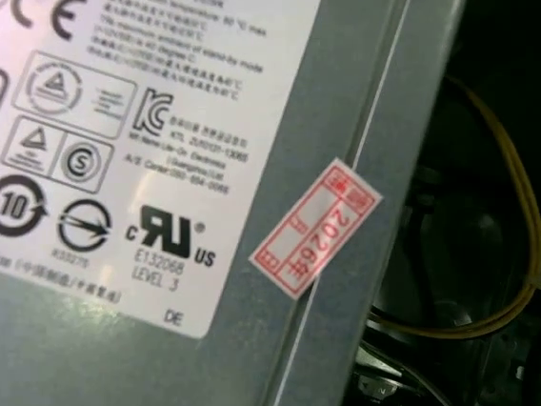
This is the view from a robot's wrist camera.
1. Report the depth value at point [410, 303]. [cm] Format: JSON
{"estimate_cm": 18.8}
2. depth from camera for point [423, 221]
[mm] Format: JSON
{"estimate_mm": 194}
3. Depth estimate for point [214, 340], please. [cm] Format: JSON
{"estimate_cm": 4.0}
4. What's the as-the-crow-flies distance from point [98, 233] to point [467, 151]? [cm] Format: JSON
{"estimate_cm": 16.0}
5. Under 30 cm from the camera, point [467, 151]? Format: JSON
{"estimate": true}
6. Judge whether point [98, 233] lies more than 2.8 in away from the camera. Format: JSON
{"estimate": false}
